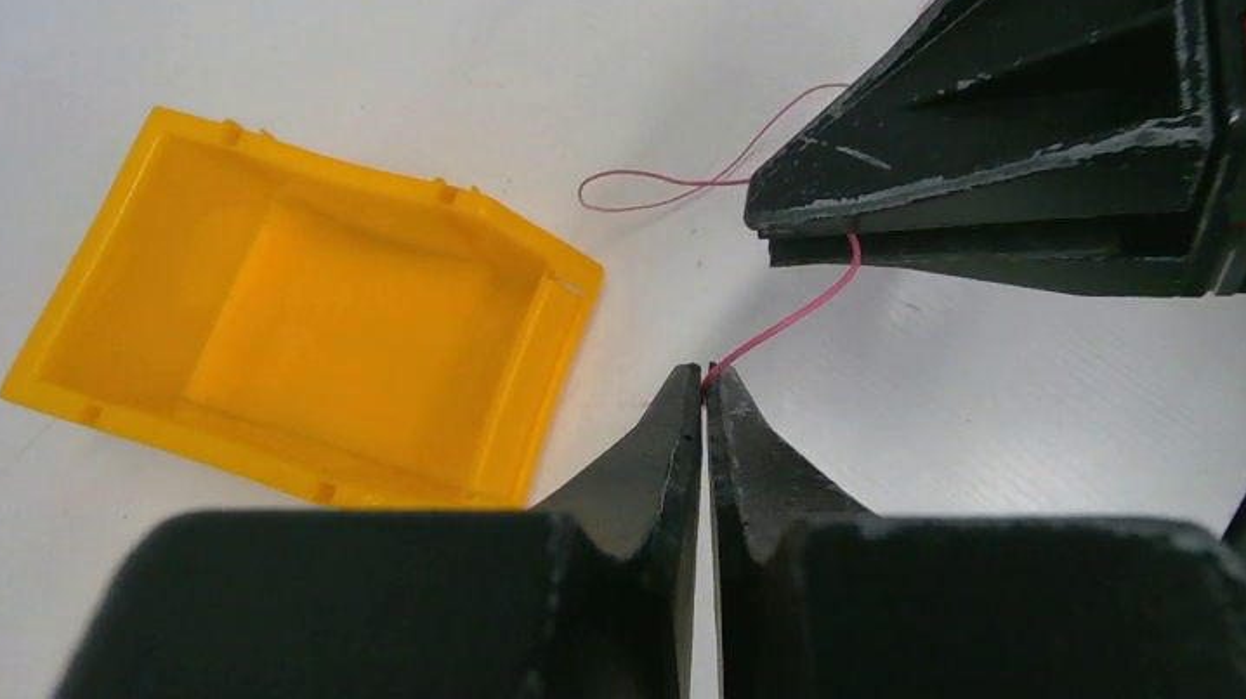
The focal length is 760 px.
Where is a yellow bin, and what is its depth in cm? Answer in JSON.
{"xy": [311, 325], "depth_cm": 34.4}
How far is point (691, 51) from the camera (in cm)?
38.8
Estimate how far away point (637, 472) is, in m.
0.090
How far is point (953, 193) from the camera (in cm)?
13.1
